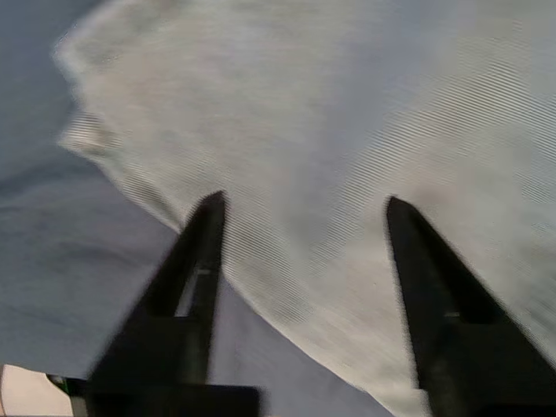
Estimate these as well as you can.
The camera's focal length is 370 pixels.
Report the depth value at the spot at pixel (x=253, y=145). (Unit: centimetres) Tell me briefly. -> Estimated at 17.0 cm.
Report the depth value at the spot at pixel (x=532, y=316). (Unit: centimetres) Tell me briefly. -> Estimated at 20.0 cm.
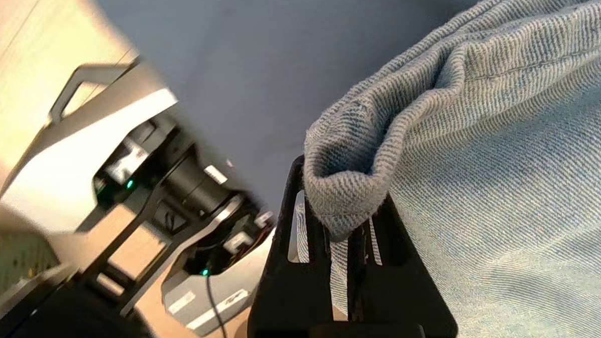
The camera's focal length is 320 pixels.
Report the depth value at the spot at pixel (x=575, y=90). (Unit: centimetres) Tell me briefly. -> Estimated at 12.7 cm.
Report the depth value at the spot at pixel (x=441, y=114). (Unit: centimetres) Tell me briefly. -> Estimated at 12.5 cm.
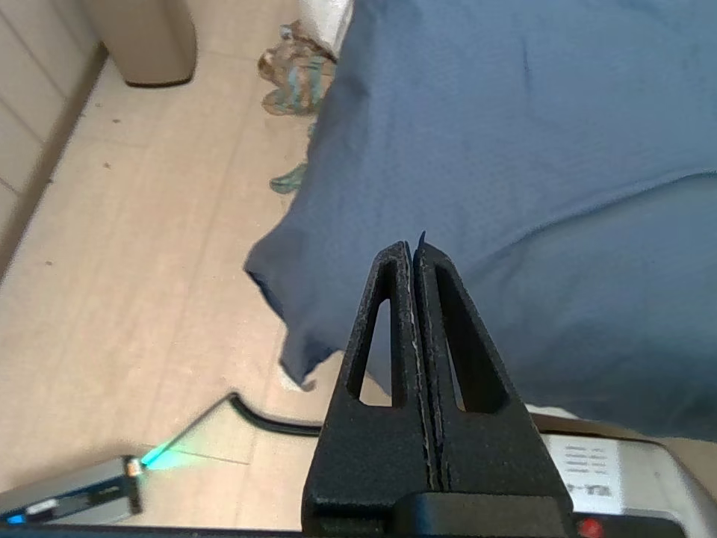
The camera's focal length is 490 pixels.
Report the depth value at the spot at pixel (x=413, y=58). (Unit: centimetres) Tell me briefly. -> Estimated at 46.0 cm.
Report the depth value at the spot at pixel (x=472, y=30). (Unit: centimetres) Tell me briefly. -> Estimated at 48.2 cm.
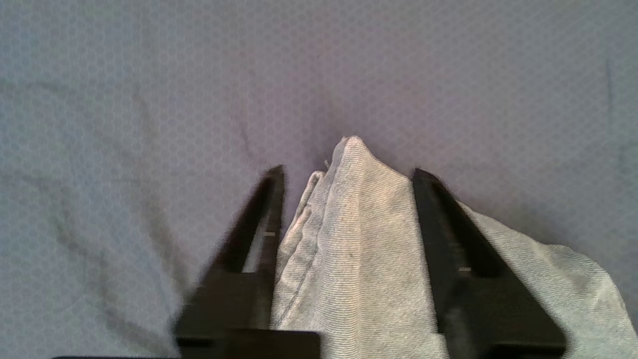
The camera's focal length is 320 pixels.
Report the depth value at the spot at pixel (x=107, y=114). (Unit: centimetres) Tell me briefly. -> Estimated at 22.7 cm.
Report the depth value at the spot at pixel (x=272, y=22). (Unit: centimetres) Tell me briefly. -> Estimated at 23.2 cm.
